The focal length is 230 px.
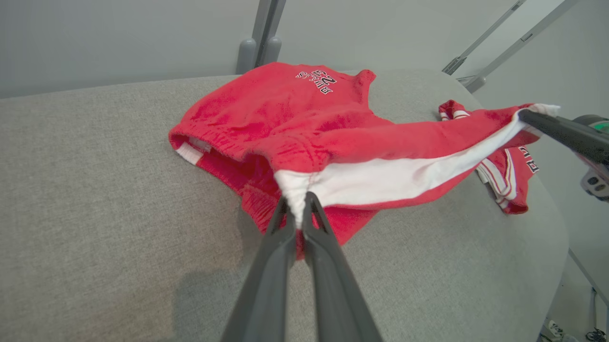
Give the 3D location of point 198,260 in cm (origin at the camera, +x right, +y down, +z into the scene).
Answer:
(-8.0, 5.9, 17.4)

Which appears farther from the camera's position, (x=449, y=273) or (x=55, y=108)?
(x=449, y=273)

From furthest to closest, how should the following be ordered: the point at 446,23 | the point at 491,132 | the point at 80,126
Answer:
the point at 446,23, the point at 491,132, the point at 80,126

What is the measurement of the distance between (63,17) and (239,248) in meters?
0.462

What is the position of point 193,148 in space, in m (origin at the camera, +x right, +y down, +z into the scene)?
(-0.100, -0.030, 0.210)

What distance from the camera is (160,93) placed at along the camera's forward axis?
0.239 m

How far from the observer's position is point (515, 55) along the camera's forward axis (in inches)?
35.50

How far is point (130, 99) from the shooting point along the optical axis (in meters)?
0.223

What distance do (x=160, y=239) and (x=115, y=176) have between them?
6.5cm

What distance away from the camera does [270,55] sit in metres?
0.597

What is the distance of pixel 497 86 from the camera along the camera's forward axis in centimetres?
97.9

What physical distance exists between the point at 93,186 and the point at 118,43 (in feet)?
1.253

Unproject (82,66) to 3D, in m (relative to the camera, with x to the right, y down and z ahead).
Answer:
(-0.405, -0.210, 0.402)

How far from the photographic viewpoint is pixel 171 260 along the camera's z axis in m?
0.168

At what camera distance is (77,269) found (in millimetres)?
147

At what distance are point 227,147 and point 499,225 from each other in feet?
1.302

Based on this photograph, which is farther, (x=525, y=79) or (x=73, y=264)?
(x=525, y=79)

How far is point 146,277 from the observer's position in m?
0.158

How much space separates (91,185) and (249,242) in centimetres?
12.9

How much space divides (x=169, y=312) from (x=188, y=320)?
0.047ft

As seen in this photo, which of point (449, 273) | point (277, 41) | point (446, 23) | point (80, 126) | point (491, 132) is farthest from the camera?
point (446, 23)

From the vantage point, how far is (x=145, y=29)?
1.330 ft
